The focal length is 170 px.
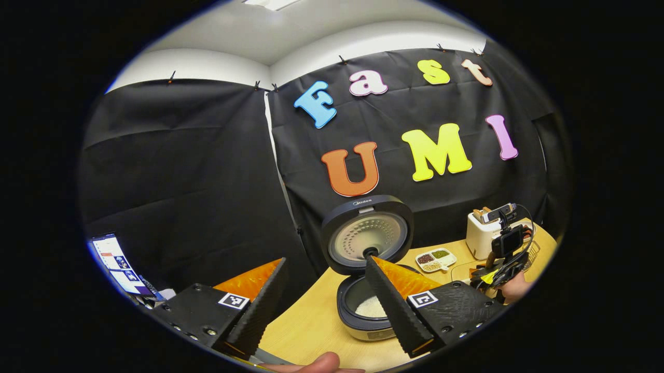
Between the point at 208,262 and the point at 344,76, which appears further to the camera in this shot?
the point at 344,76

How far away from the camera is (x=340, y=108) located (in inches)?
33.03

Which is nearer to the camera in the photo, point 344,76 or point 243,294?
point 243,294

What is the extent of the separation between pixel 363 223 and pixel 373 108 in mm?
749

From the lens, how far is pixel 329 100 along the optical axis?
2.787 feet

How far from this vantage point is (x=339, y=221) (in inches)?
11.99

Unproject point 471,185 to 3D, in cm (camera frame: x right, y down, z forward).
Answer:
(67.2, -1.0, 58.2)

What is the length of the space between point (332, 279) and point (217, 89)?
4.078 ft

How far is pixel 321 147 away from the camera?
2.941 ft

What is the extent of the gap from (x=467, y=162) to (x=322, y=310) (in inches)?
35.63

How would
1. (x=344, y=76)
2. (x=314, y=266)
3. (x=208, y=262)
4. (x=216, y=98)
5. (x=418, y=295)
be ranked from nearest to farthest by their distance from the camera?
(x=418, y=295) < (x=208, y=262) < (x=216, y=98) < (x=344, y=76) < (x=314, y=266)

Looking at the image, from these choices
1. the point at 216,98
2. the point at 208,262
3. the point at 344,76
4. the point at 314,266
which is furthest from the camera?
the point at 314,266

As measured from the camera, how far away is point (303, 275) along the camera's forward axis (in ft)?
3.00

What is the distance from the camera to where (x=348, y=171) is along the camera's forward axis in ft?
2.81

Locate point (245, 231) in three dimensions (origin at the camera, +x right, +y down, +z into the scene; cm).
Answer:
(-41.9, 24.8, 70.6)

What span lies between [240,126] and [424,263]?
1135mm

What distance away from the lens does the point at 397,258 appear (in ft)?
1.14

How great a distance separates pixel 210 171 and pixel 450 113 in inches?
47.98

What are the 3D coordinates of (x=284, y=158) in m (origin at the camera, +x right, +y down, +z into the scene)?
(-0.278, -0.193, 0.955)

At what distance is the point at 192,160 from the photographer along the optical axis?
54.2 centimetres

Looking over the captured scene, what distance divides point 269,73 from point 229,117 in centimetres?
121.9

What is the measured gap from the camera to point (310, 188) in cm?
92.8

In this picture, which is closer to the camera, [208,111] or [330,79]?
[208,111]
